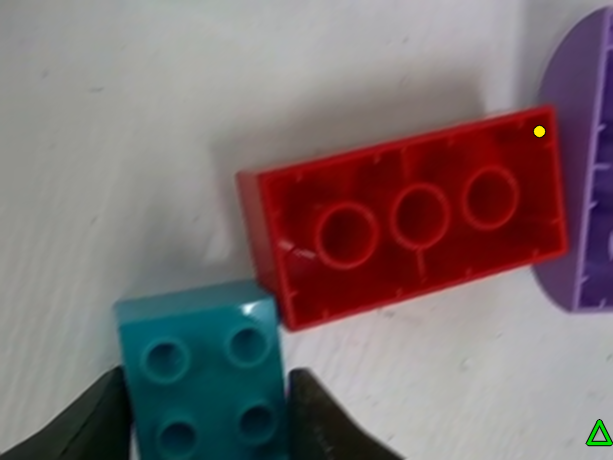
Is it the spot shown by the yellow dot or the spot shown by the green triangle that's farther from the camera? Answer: spot shown by the green triangle
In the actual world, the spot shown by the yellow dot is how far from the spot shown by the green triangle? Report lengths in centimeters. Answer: 9
